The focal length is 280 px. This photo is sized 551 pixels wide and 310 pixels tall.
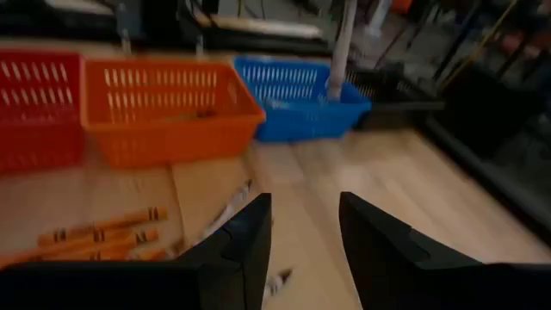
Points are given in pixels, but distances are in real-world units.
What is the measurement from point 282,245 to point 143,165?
149mm

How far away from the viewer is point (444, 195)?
1.150ft

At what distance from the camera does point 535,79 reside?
2.055m

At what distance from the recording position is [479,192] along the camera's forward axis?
376mm

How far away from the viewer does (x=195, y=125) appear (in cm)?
24.1

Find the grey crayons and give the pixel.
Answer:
(231,207)

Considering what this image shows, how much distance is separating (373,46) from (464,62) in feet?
5.778

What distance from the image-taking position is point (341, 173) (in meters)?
0.330

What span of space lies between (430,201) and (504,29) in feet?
9.165

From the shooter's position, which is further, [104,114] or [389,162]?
[389,162]

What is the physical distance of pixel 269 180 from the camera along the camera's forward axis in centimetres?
29.1

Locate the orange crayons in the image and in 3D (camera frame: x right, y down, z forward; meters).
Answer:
[95,234], at (-0.131, 0.056, 0.198)

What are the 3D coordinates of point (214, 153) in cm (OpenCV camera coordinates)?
(-6.5, -0.2, 28.5)

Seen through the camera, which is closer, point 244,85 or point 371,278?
point 371,278

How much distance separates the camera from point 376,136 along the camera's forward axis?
1.352 ft

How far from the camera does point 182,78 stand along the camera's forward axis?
0.317 metres

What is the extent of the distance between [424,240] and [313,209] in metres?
0.213

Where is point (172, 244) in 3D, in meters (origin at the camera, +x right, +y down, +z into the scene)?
(-0.081, 0.068, 0.212)
